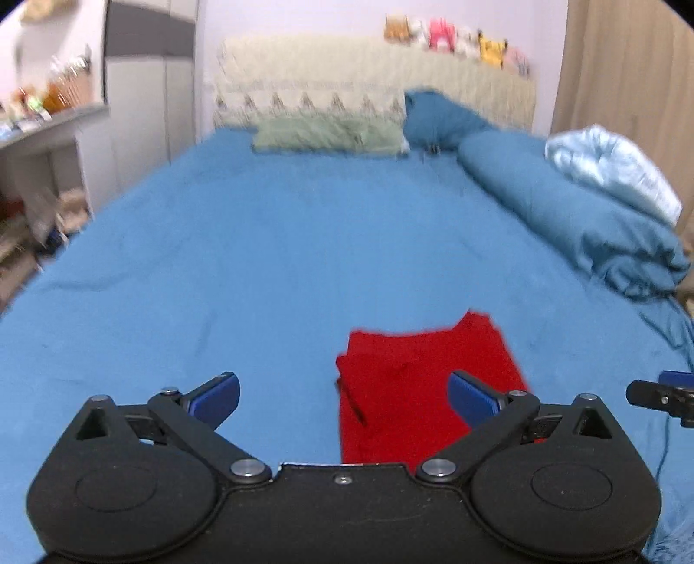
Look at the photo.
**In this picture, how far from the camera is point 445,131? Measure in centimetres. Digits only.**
139.7

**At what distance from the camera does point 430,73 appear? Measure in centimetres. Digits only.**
138.6

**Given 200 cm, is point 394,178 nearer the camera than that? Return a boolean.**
True

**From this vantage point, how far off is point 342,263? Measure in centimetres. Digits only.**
55.1

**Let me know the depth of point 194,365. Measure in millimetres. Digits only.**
345

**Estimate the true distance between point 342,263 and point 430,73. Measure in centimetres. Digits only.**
148.5

